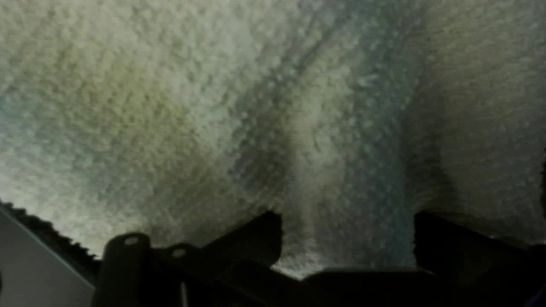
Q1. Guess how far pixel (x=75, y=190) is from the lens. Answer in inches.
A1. In this image, the depth of pixel (x=75, y=190) is roughly 5 inches.

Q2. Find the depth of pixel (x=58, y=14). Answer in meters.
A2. The distance between the lens and pixel (x=58, y=14) is 0.10 meters.

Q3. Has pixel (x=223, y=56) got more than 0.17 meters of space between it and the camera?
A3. no

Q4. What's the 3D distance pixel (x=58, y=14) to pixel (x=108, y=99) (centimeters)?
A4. Straight-line distance, pixel (x=58, y=14) to pixel (x=108, y=99): 3 centimeters.

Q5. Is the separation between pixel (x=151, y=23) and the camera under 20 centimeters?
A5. yes

